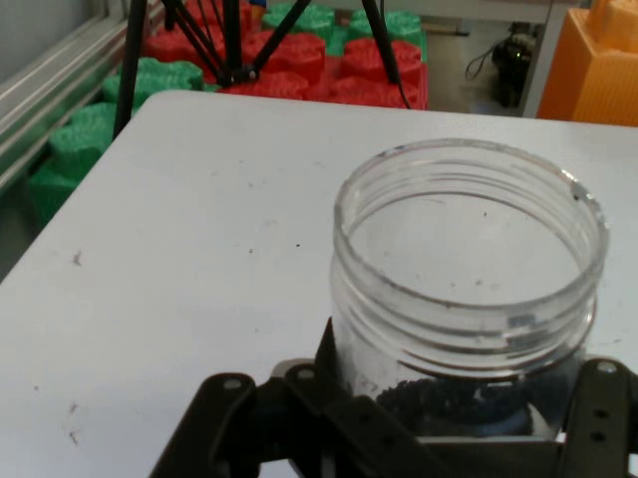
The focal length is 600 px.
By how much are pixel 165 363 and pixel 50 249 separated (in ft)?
0.494

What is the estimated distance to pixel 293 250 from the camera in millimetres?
458

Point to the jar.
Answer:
[470, 290]

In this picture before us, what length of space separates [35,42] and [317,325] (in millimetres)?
625

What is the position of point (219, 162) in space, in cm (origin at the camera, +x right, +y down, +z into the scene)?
(-9.2, -7.2, 55.9)

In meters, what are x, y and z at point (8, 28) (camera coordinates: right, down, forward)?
(-0.375, -0.256, 0.735)

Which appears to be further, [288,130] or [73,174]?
[73,174]

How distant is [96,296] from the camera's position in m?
0.412

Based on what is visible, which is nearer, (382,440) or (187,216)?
(382,440)

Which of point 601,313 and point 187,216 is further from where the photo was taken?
point 187,216

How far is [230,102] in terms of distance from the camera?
2.179ft

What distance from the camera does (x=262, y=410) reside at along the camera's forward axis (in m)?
0.138

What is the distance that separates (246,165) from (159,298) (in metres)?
0.185

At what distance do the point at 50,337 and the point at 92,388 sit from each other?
55 millimetres

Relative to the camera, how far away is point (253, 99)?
2.200ft

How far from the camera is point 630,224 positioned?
498 millimetres

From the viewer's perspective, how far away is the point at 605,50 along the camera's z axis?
0.667 meters

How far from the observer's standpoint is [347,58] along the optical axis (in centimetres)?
91.1
